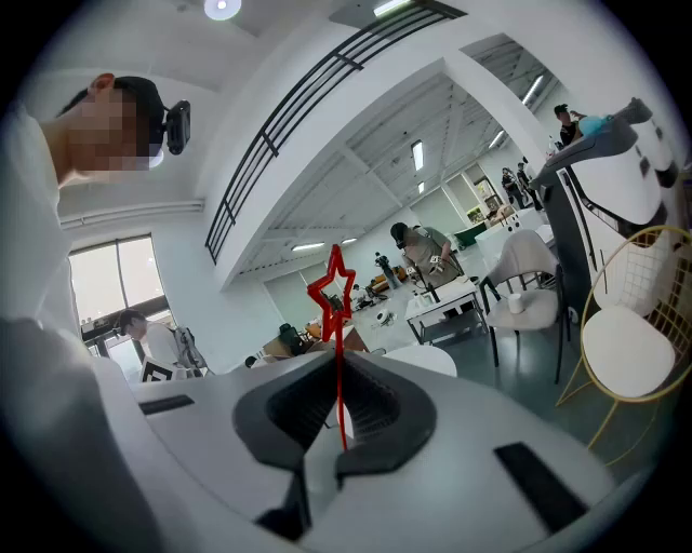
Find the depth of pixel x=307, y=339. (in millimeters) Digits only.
4229
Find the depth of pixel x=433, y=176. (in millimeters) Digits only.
4440
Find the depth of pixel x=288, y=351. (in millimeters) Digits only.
3817
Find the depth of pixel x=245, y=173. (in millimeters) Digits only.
2198
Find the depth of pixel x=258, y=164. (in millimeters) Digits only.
2039
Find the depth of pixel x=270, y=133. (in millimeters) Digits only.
1797
